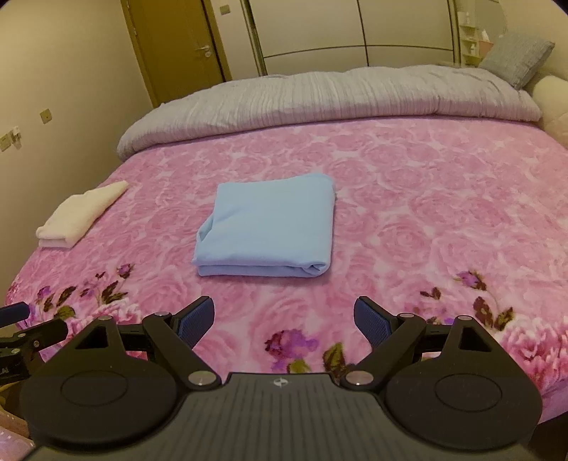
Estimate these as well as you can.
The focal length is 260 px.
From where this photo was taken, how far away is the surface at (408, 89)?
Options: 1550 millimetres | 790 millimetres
790 millimetres
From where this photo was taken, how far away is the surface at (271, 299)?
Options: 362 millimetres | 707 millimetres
362 millimetres
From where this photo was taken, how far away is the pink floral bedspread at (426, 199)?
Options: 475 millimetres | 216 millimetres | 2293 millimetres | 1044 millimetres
475 millimetres
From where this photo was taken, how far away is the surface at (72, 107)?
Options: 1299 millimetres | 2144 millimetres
1299 millimetres
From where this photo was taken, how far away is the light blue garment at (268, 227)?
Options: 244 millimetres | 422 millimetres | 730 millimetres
422 millimetres
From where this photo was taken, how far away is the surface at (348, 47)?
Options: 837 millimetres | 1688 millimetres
1688 millimetres
